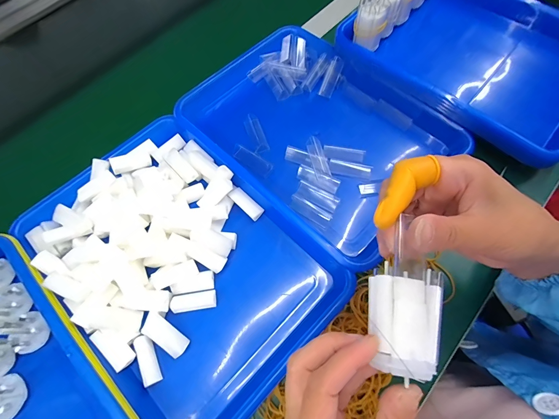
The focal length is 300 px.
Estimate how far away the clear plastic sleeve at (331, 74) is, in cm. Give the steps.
Edges: (339, 57), (324, 97)
True size ≈ 6.2 cm
Apparent size = √((339 - 324)² + (97 - 57)²) = 43 px
Distance = focal length × true size / apparent size = 300 × 6.2 / 43 = 43.3 cm
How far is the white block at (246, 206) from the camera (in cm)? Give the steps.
Edges: (232, 190), (260, 217)
True size ≈ 4.8 cm
Apparent size = √((260 - 232)² + (217 - 190)²) = 39 px
Distance = focal length × true size / apparent size = 300 × 4.8 / 39 = 36.9 cm
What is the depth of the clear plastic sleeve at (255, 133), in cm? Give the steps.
Edges: (248, 114), (264, 152)
True size ≈ 5.5 cm
Apparent size = √((264 - 248)² + (152 - 114)²) = 41 px
Distance = focal length × true size / apparent size = 300 × 5.5 / 41 = 40.2 cm
